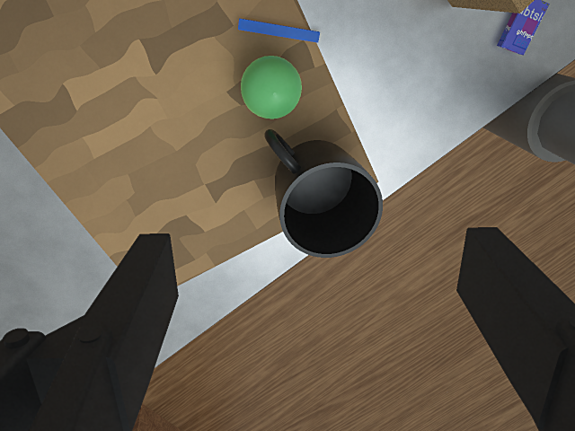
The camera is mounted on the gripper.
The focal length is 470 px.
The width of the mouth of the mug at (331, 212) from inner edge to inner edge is 0.09 m.
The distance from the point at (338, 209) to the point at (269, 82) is 0.17 m.
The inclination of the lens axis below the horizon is 63 degrees.
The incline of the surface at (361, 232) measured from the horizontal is 89 degrees.
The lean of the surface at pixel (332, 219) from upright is 5 degrees.
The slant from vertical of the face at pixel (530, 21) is 90 degrees.
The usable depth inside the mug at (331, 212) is 0.08 m.
